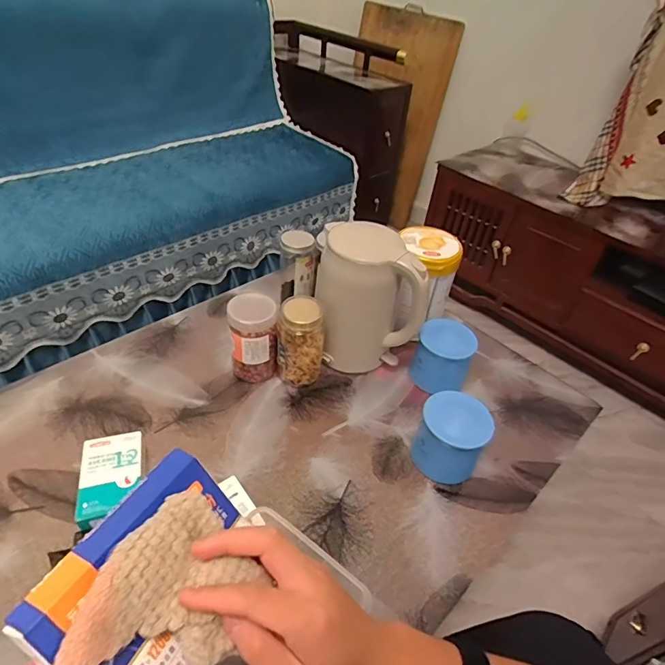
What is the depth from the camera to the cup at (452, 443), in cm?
68.2
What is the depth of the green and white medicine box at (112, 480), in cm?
61.2
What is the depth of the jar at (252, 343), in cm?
77.2
